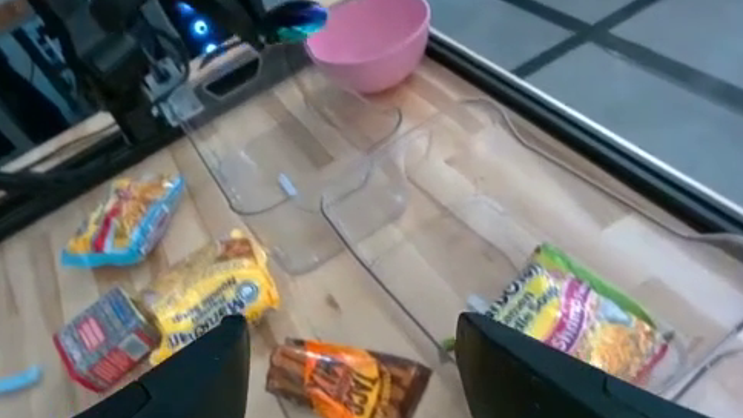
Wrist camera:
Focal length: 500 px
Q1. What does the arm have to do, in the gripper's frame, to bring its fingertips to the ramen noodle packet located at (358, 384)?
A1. 2.2 centimetres to the right, 17.3 centimetres down, 23.5 centimetres forward

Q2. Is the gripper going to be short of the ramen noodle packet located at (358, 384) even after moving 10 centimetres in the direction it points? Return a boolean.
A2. true

